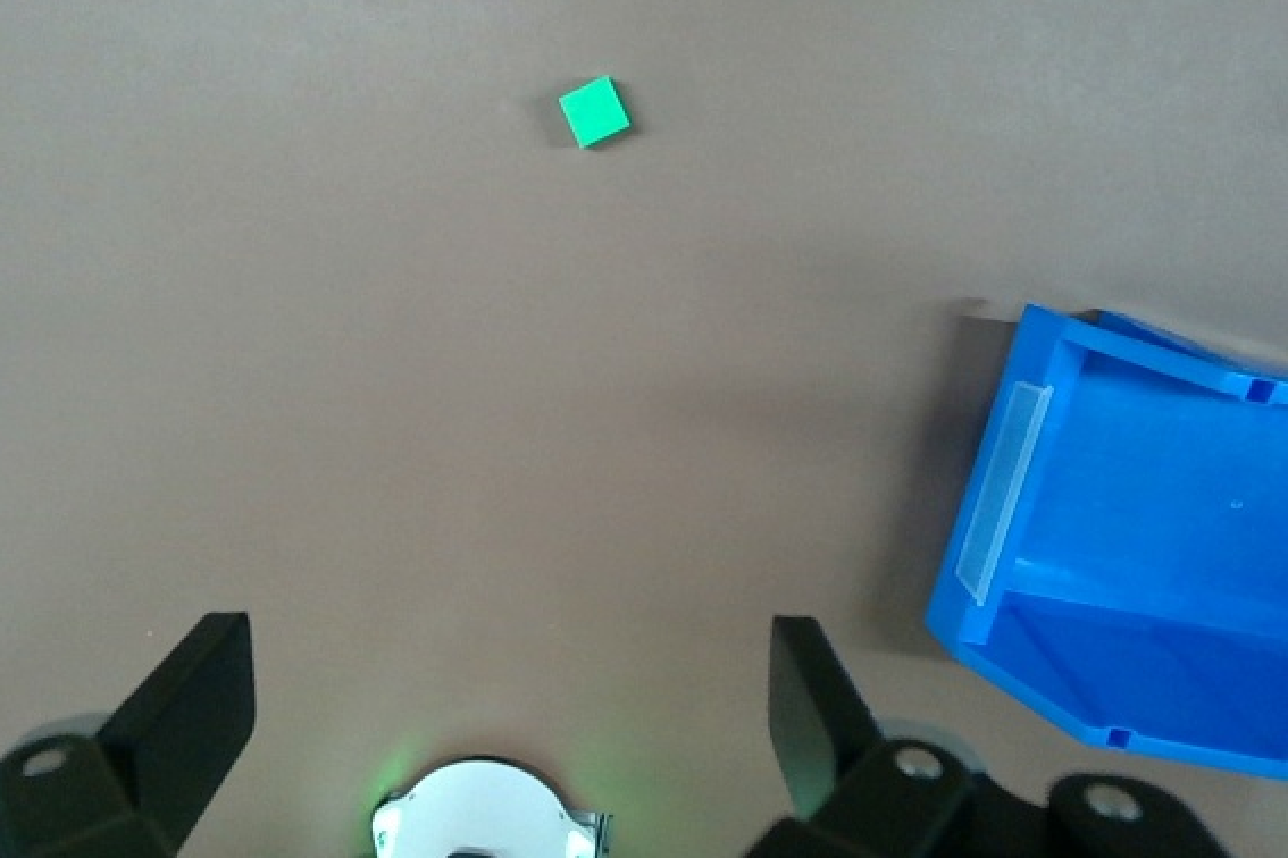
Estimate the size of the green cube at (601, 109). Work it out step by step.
Real size ≈ 4.0 cm
Edges: (567, 124), (624, 100)
Size in pixels = √((624 − 567)² + (124 − 100)²) = 62 px
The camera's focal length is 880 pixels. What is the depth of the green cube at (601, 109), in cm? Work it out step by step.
Depth = focal length × real size ÷ size in pixels = 880 × 4.0 ÷ 62 = 56.8 cm
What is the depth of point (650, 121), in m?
0.595
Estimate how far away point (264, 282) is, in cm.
64.2
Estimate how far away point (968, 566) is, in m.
0.618
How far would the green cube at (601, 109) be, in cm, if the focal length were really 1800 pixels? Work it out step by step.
Depth = focal length × real size ÷ size in pixels = 1800 × 4.0 ÷ 62 = 116.1 cm
